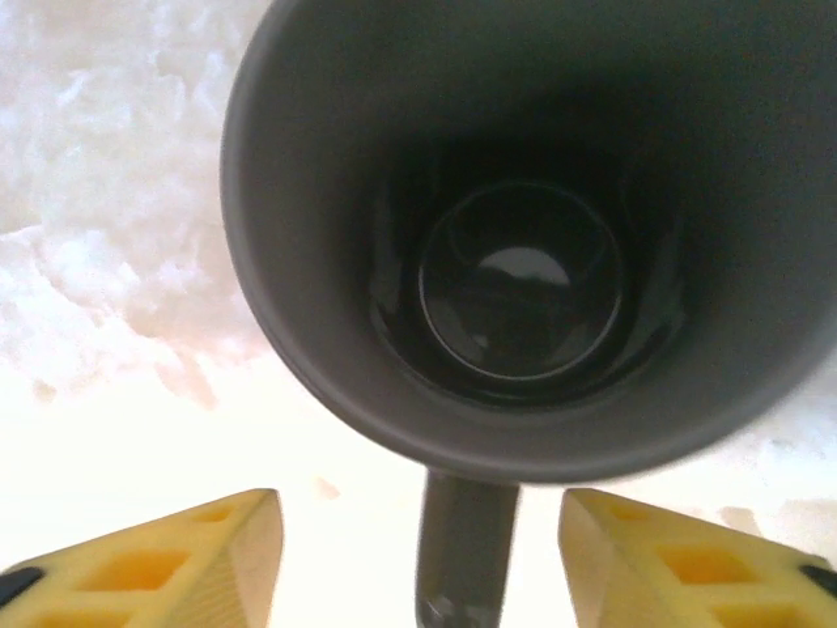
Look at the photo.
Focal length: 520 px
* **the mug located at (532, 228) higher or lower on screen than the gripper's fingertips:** higher
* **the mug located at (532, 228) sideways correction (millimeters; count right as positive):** 36
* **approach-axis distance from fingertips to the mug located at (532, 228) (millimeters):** 90
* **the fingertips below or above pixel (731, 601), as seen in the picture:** above
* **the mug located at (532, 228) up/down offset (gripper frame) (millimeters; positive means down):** -28
